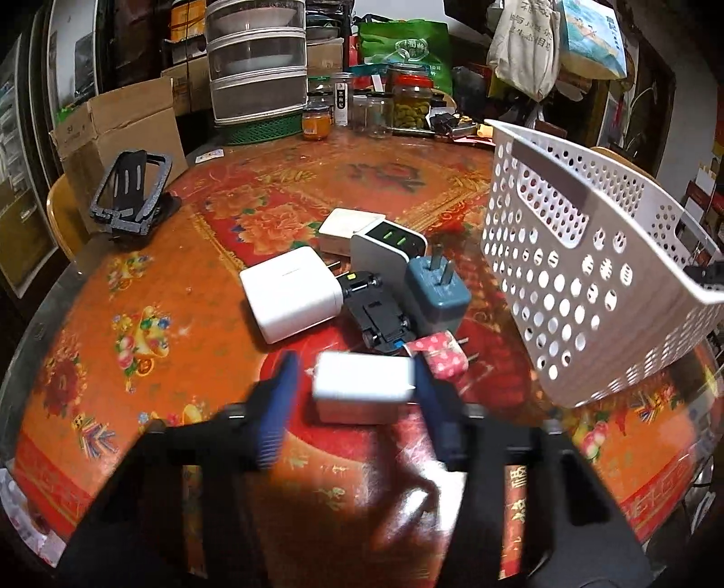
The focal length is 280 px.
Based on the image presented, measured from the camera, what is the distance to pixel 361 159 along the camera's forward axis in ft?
1.456

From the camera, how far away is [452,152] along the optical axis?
1.649 ft

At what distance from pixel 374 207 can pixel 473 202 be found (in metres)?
0.139

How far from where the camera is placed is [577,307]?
0.355 feet

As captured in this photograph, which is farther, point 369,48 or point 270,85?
point 369,48

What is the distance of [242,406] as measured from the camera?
0.264 ft

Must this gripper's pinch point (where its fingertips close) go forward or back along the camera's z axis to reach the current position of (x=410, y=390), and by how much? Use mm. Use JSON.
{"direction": "back", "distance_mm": 19}

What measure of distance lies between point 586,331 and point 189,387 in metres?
0.236

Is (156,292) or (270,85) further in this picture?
(270,85)

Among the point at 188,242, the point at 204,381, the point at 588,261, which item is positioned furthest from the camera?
the point at 188,242

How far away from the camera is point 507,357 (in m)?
0.172

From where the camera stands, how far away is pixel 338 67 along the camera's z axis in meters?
0.793

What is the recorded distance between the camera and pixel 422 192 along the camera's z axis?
1.159ft

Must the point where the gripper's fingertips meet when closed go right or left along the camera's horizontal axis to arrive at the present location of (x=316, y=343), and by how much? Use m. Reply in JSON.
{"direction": "left", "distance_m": 0.025}

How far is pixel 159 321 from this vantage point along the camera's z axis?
0.628 ft

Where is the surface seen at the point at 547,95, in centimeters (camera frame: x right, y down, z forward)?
(63.3, -61.8, 57.9)

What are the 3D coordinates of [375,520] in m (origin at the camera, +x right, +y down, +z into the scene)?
(0.011, 0.120, 0.103)

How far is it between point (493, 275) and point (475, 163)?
337mm

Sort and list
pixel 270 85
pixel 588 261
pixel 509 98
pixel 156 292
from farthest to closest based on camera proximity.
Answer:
pixel 509 98 > pixel 270 85 > pixel 156 292 > pixel 588 261

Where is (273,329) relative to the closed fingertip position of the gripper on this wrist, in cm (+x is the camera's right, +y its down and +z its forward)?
(-4.8, -0.7, 3.1)

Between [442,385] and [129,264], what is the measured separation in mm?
334

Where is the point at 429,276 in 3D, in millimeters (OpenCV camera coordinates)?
(43, -5, 154)

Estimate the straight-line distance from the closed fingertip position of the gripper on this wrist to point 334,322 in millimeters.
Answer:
68

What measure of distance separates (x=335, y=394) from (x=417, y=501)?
7.8 cm

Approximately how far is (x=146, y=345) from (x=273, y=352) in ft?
0.366

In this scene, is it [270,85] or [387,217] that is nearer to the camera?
[387,217]

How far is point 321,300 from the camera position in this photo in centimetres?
17.0
